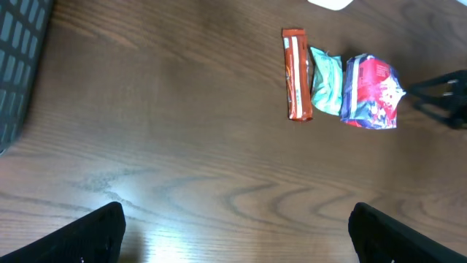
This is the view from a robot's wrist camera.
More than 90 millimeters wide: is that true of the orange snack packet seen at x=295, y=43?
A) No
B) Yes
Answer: A
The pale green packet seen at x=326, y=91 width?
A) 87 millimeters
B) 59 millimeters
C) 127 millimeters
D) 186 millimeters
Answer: B
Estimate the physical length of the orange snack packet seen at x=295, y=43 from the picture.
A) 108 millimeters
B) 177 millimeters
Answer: B
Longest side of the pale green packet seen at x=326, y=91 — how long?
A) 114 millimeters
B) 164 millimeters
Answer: A
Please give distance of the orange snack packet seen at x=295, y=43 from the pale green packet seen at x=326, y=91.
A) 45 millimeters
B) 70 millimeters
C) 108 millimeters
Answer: C
